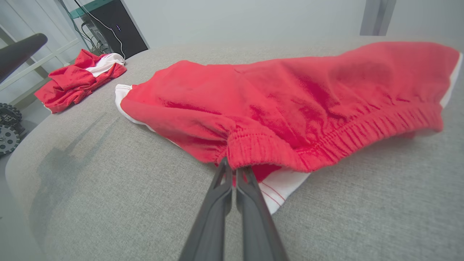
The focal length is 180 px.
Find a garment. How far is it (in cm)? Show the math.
Pixel: (289, 97)
Endpoints: (287, 58), (299, 185)
Size in the image = √((299 - 287)² + (185 - 58)²) = 128 px
Real size ≈ 9.9 cm
Distance from the camera = focal length · real size / size in the image = 180 · 9.9 / 128 = 13.9 cm
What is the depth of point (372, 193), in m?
0.119
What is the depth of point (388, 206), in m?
0.112
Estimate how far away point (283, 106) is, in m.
0.132
